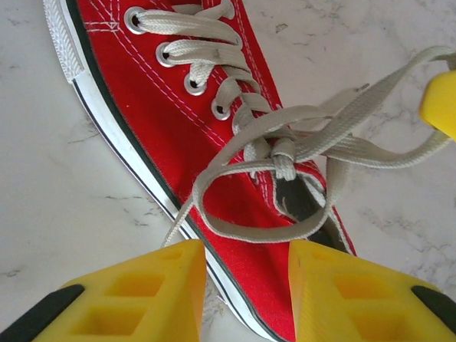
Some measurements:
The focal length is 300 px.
In this image, the red sneaker sits on the gripper's left.
Lining my fingers up with the knot takes a sideways move of 12 millimetres to the right.
On the wrist cam picture, the knot is away from where the fingers aim, vertically, by 25 millimetres up.
